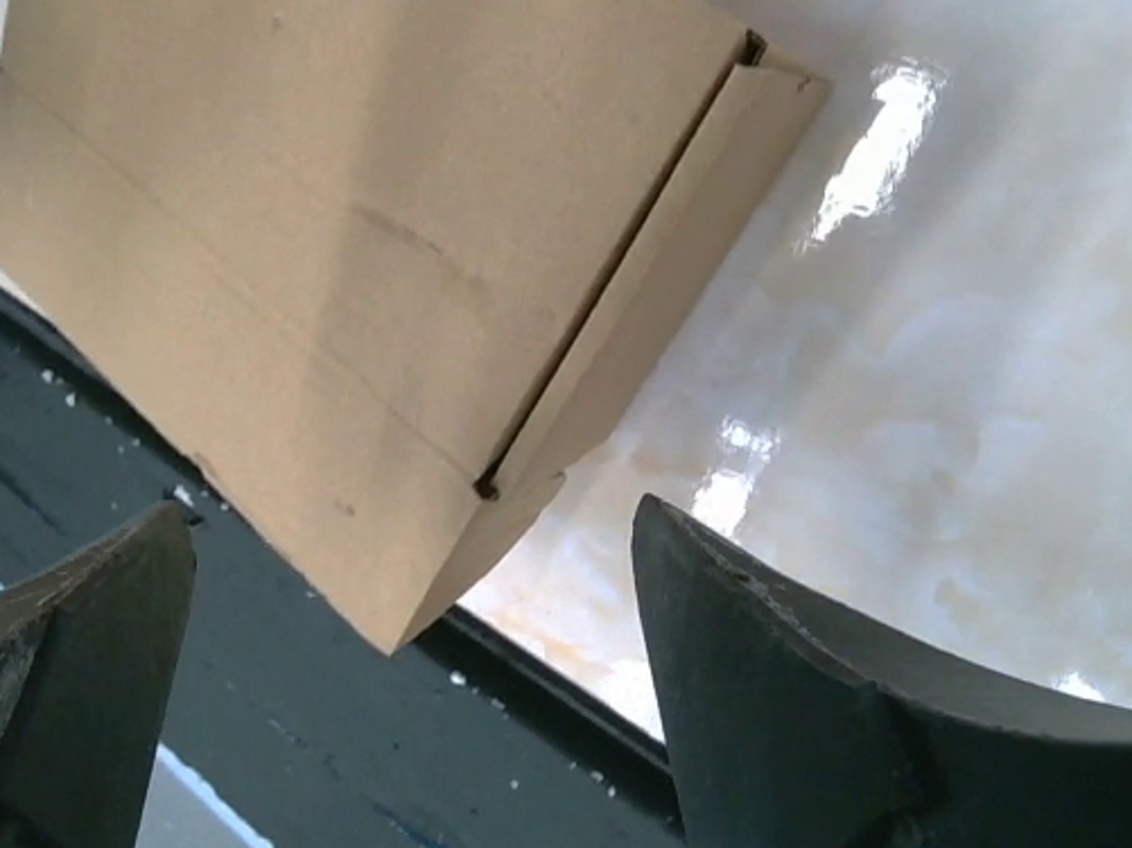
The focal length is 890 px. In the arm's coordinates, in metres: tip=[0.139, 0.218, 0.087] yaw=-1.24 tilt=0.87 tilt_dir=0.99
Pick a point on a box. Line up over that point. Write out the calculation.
Box: pixel (369, 166)
Spot straight below the gripper: (494, 480)
Offset right in the picture ≈ -0.028 m
Offset up in the picture ≈ 0.058 m
Picture right, in the arm's axes = (cos(yaw), sin(yaw)) = (cos(-1.24), sin(-1.24)) = (0.325, -0.946)
Picture up, in the arm's axes = (-sin(yaw), cos(yaw)) = (0.946, 0.325)
Move = offset right * picture right + offset up * picture up = -0.028 * (0.325, -0.946) + 0.058 * (0.946, 0.325) = (0.046, 0.045) m
Target = tip + move = (0.139, 0.218) + (0.046, 0.045) = (0.185, 0.263) m
Distance to move = sqrt(0.046^2 + 0.045^2) = 0.064 m
Already lined up (within 0.02 m)? 0.064 >= 0.02, so no
